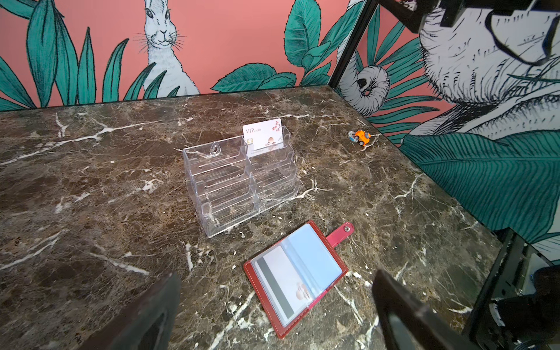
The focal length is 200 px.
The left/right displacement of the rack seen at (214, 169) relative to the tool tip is 10.1 centimetres to the left.
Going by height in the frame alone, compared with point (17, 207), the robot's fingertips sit lower.
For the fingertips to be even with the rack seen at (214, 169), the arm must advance 23.0 centimetres.
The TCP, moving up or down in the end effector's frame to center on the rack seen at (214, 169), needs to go 5.9 centimetres down.
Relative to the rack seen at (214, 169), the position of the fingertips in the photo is lower.
